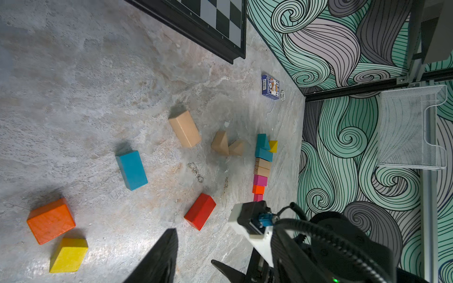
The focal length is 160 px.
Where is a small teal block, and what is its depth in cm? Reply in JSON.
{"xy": [129, 161], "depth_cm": 22.5}
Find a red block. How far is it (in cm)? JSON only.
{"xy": [197, 215], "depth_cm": 30.7}
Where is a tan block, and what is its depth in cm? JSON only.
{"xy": [183, 125], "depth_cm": 28.0}
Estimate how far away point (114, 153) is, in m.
0.232
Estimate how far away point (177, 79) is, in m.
0.303
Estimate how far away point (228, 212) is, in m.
0.413
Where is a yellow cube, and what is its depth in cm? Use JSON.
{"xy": [66, 260], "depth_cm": 18.0}
